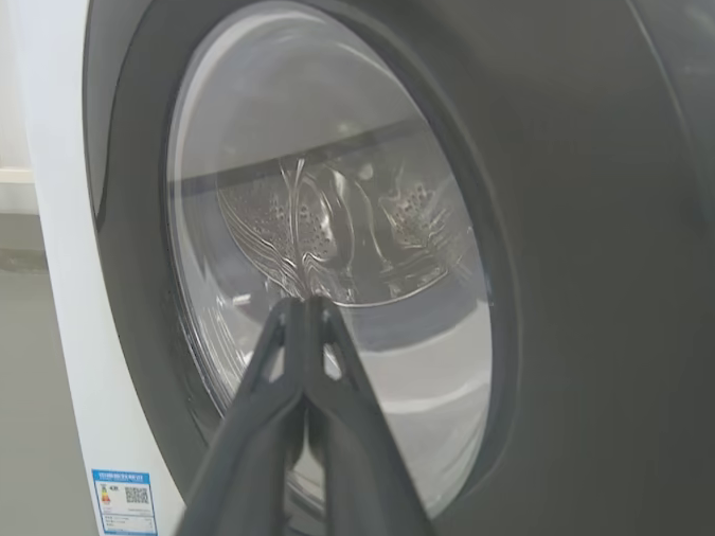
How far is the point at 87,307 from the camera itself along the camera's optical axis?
1.596ft

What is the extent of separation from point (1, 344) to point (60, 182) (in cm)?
68.6

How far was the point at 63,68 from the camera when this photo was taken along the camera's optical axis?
1.277 feet

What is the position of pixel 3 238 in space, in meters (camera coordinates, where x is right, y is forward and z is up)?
(-0.825, 1.146, 0.064)

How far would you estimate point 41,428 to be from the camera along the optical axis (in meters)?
0.78

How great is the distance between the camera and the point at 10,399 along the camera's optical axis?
2.694 ft

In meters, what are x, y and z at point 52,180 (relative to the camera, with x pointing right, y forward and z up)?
(-0.267, 0.430, 0.075)

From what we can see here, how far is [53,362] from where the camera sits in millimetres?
901

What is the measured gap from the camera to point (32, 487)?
2.263ft

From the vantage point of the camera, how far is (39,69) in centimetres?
38.8

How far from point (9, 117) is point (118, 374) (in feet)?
2.92

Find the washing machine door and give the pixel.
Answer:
(595,165)

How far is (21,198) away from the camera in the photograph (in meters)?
1.20
